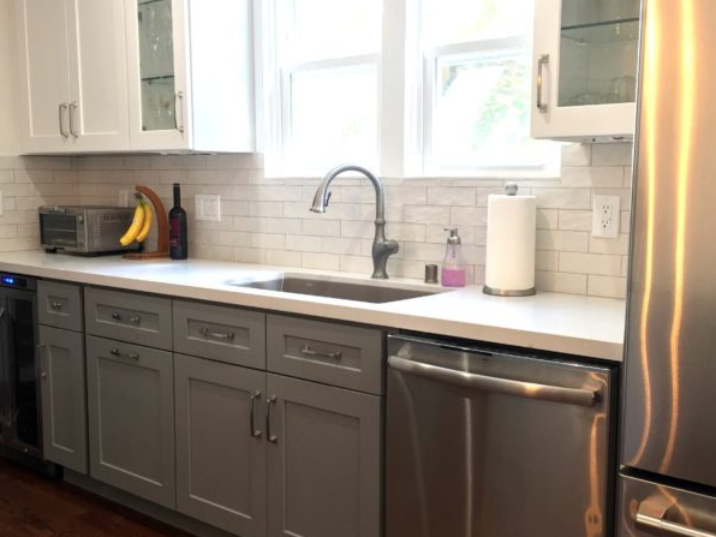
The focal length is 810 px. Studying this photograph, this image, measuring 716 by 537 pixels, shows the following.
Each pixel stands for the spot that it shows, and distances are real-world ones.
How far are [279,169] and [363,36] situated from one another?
0.63m

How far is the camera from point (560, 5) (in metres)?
2.11

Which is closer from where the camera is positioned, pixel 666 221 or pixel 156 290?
pixel 666 221

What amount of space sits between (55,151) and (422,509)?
2535 millimetres

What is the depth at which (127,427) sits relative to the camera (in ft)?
9.76

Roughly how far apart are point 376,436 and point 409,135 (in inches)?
45.3

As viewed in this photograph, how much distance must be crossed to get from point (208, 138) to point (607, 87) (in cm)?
164

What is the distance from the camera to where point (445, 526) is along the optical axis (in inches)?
80.5

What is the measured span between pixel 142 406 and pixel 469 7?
1.80 metres

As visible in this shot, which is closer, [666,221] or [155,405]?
[666,221]

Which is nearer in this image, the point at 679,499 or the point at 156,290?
the point at 679,499

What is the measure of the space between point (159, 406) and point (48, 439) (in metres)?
0.80

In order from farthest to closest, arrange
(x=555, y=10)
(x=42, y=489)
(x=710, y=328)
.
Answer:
(x=42, y=489) → (x=555, y=10) → (x=710, y=328)

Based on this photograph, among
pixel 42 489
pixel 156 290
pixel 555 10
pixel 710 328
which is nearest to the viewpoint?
pixel 710 328

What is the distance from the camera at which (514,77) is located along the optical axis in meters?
2.71

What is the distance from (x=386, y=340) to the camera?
2168 millimetres

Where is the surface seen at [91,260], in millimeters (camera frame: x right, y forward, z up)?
(-1167, 3577, 36)

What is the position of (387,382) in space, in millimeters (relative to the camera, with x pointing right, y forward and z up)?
(78, 2162, -304)

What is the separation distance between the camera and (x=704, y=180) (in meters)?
1.49

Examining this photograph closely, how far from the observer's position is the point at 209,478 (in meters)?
2.69

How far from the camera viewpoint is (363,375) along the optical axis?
7.30 ft

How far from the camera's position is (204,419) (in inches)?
106

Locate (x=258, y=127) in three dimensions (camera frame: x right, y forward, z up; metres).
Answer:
(-0.40, 3.33, 0.57)
